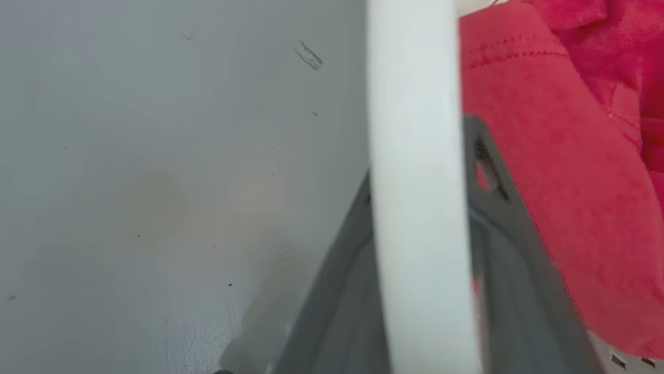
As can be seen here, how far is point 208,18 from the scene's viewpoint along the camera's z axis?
0.347m

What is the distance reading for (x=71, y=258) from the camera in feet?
1.186

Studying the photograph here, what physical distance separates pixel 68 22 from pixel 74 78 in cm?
3.9

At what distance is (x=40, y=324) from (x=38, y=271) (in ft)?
0.113

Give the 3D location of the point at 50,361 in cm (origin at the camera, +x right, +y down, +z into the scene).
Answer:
(-18.1, 11.2, 37.0)

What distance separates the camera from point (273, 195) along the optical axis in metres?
0.358

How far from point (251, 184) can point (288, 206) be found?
30 mm

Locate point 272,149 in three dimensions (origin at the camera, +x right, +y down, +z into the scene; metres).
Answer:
(-0.041, -0.027, 0.355)

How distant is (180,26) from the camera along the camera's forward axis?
1.143ft

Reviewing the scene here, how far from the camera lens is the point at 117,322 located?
1.202ft

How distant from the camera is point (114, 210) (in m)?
0.358

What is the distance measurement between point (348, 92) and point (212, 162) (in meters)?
0.104

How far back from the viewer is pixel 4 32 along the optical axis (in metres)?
0.352

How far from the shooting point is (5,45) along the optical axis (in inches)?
13.88

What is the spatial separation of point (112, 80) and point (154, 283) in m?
0.139

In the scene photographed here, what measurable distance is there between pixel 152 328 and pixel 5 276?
0.326 ft

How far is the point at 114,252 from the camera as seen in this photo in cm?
36.1

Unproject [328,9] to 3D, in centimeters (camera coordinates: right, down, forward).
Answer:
(-0.4, -12.7, 34.4)
